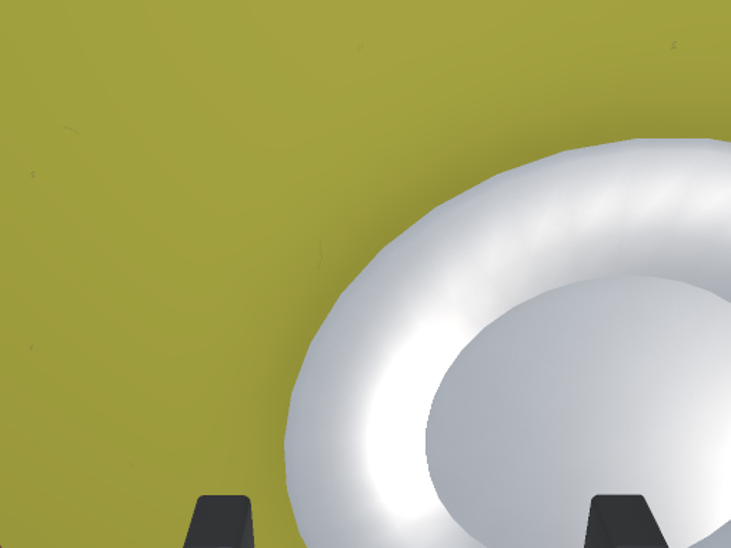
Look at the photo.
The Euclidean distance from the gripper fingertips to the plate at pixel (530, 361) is 8 cm.
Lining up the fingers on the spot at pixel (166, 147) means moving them 6 cm left and 5 cm up.
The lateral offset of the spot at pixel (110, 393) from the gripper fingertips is 9 cm left.
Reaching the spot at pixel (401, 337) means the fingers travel 0 cm left, 0 cm up and 6 cm forward.
